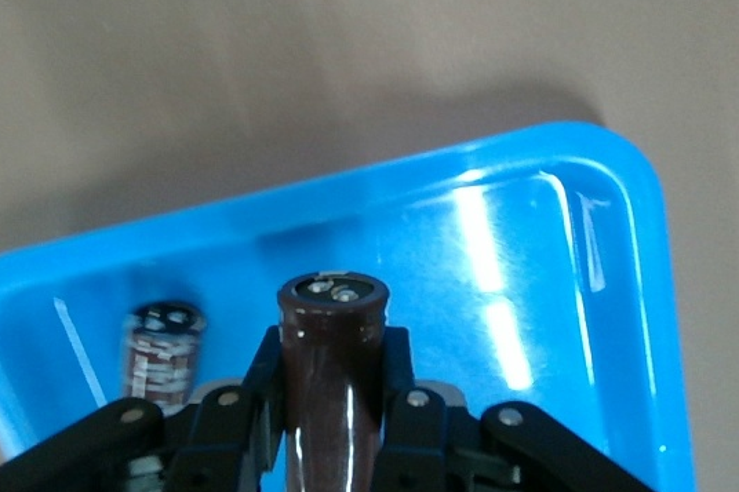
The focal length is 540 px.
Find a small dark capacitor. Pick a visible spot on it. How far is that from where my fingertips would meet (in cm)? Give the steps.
Where the fingertips would meet: pixel (336, 377), depth ≈ 16.4 cm
Small dark capacitor: pixel (162, 353), depth ≈ 20.7 cm
Ahead = object depth − fingertip depth = 20.7 − 16.4 = 4.3 cm
Right of the fingertips ≈ -7.1 cm
Down from the fingertips ≈ 0.7 cm
Straight-line distance = √(ahead² + right² + down²) = √(4.3² + (-7.1)² + 0.7²) = 8.3 cm
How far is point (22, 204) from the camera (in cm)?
21.5
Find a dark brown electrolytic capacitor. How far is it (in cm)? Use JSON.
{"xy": [334, 342], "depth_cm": 13.5}
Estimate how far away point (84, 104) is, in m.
0.205
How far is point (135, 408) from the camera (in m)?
0.111
